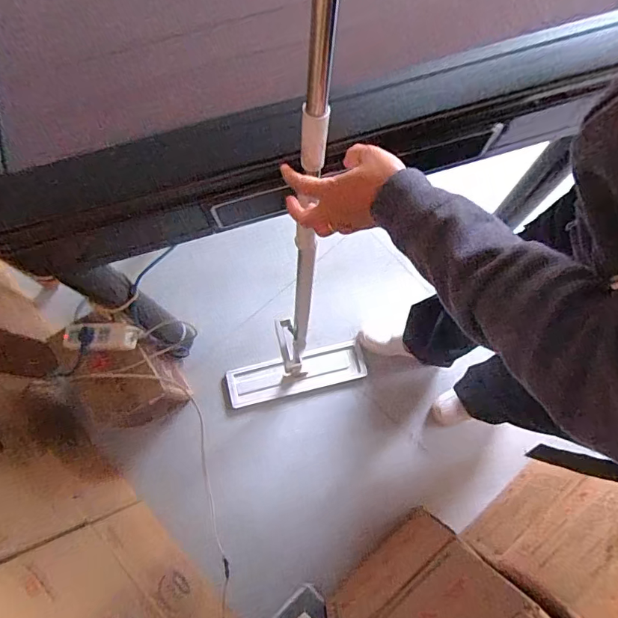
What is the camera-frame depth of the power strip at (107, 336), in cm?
95.1
